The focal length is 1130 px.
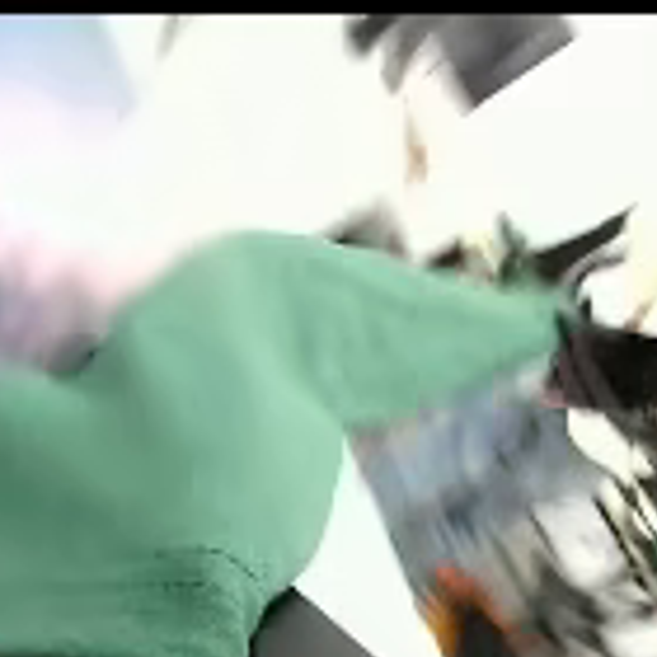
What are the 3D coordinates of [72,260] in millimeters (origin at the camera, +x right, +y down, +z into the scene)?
(-218, -59, 958)

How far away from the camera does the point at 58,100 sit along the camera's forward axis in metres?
1.084

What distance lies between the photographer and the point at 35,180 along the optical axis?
0.973 m

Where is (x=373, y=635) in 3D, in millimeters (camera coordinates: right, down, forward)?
(44, 298, 1080)

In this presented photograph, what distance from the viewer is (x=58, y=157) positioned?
1030 millimetres

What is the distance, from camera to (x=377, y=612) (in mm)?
1106

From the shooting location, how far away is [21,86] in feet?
3.395

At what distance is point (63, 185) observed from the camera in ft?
3.307

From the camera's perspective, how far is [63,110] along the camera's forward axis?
3.547 feet

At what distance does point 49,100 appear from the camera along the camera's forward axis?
1.068 meters

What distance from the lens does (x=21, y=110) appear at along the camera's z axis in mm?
1013

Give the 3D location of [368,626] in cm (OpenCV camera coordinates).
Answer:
(3.9, 28.9, 108.2)
